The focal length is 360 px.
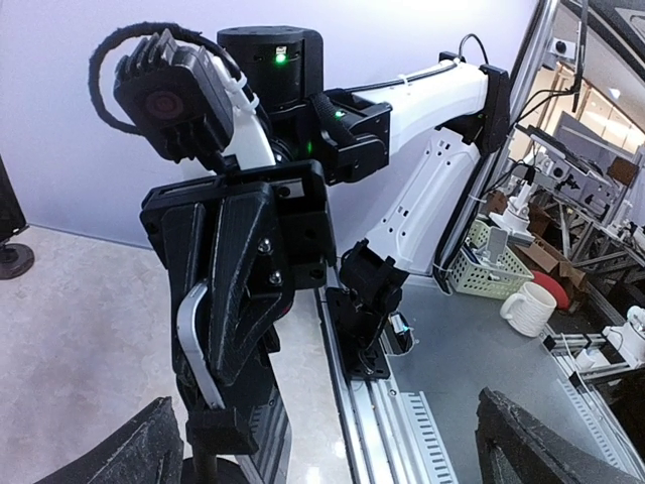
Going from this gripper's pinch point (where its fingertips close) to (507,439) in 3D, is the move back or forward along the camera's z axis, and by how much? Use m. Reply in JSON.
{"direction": "back", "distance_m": 0.021}

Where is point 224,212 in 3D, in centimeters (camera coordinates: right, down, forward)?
(-4.3, -1.3, 15.0)

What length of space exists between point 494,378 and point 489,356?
55 millimetres

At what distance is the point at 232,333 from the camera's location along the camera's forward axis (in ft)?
0.432

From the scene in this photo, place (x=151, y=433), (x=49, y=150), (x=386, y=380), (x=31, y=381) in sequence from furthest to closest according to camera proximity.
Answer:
(x=49, y=150), (x=386, y=380), (x=31, y=381), (x=151, y=433)

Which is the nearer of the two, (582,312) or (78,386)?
(78,386)

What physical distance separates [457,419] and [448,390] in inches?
2.16

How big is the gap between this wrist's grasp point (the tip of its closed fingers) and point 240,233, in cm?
8.2

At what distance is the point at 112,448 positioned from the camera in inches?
2.46

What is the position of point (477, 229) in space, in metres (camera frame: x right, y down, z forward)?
(0.424, -0.036, 0.922)

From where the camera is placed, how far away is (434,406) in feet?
1.490

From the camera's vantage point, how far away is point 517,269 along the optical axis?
2.636ft

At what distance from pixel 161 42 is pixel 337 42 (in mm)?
497

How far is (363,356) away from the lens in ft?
1.576

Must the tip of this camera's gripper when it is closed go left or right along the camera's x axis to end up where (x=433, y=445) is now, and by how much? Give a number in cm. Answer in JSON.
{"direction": "right", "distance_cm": 14.1}

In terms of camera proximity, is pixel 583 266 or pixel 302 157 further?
pixel 583 266

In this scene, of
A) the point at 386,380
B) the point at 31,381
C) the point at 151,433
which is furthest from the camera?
the point at 386,380

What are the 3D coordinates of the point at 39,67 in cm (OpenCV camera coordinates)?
(-50.9, -31.5, 43.9)

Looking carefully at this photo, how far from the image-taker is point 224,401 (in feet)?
0.425

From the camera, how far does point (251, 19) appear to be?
18.87 inches

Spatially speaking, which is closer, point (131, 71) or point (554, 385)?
point (131, 71)

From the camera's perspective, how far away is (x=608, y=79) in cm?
311.8

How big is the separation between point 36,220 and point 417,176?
0.734 metres

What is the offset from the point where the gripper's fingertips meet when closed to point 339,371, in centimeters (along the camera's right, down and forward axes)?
(2.0, 12.8, 37.9)

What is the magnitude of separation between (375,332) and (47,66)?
72.3 centimetres

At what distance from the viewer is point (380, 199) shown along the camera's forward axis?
695 millimetres

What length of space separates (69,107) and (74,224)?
9.25 inches
